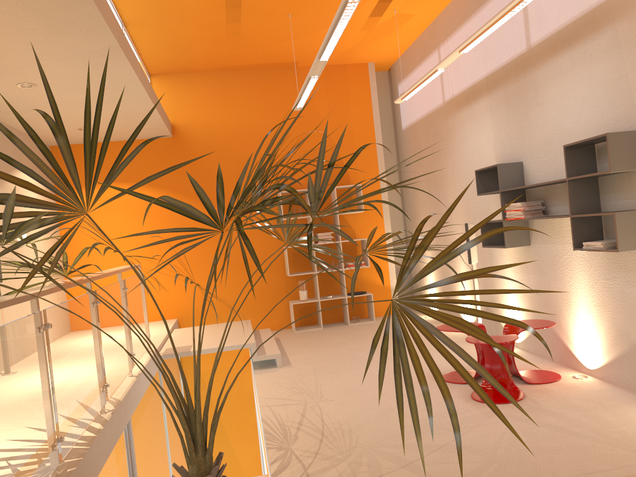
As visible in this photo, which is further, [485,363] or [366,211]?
[366,211]

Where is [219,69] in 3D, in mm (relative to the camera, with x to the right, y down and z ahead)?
(-1419, -2430, 7938)

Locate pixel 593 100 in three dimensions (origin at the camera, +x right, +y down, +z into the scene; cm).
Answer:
(205, -102, 409)

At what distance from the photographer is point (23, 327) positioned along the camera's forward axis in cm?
236

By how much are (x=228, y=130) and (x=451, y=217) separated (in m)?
3.44

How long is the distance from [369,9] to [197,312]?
15.3 feet

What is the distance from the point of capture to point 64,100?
5.48m

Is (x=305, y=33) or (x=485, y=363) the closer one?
(x=485, y=363)

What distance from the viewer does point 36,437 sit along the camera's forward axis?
238 cm

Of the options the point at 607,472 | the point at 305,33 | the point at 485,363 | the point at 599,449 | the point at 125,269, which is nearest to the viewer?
the point at 607,472

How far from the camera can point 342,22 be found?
3.80 metres

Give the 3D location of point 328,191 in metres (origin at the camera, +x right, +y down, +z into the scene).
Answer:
(0.04, -0.20, 2.33)

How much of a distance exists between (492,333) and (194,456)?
4.29 m

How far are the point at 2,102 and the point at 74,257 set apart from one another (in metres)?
2.86

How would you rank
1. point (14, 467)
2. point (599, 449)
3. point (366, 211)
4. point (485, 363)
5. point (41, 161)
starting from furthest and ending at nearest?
point (366, 211) → point (485, 363) → point (599, 449) → point (14, 467) → point (41, 161)

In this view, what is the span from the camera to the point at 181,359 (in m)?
7.91

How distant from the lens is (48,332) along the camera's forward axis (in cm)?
266

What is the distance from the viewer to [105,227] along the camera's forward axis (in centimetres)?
776

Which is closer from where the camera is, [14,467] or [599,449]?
[14,467]

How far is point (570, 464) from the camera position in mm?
2990

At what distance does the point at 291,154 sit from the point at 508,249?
3.73 metres

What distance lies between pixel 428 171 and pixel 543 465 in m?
5.03

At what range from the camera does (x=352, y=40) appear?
7.28 meters
